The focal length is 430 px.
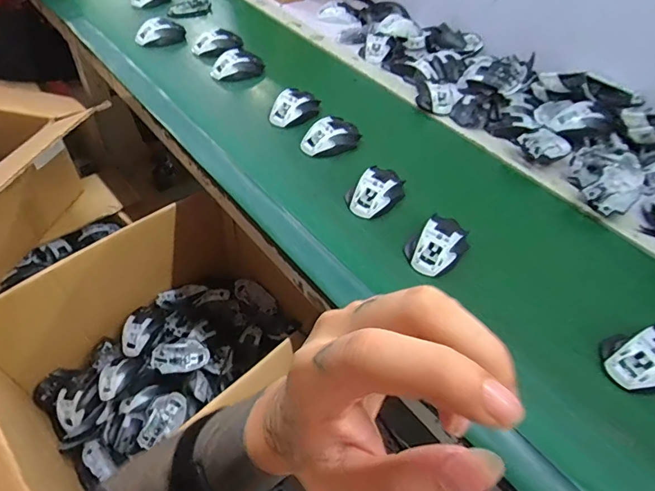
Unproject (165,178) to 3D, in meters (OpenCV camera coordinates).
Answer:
(-0.612, -0.253, 1.609)

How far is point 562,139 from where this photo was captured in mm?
857

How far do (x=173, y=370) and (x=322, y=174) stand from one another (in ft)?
1.695

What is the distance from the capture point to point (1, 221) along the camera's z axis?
874 millimetres

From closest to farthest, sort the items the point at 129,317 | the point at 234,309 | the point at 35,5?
1. the point at 129,317
2. the point at 234,309
3. the point at 35,5

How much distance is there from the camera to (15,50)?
125.6cm

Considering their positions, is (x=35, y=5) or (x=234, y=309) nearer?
(x=234, y=309)

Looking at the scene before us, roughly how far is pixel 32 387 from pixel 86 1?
3.194ft

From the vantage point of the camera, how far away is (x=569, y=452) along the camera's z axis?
1.543 ft

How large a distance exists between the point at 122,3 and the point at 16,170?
2.128 feet

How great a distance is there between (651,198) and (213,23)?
1.041m

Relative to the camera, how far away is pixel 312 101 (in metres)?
0.858

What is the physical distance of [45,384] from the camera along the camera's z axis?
2.774 feet

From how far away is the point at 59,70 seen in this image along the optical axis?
1340 millimetres

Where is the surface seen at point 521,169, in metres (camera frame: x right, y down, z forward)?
(0.361, -0.142, 0.825)

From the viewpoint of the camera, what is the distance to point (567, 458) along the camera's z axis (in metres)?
0.468

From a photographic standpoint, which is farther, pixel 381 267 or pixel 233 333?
pixel 233 333

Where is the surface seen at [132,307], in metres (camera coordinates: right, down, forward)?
(-0.440, 0.139, 0.955)

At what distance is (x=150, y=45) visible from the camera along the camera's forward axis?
38.39 inches

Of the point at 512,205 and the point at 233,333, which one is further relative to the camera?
the point at 233,333

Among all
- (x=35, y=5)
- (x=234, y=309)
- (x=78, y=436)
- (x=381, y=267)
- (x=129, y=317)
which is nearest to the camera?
(x=381, y=267)

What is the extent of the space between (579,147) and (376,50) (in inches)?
19.34

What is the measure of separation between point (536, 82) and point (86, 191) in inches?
43.36
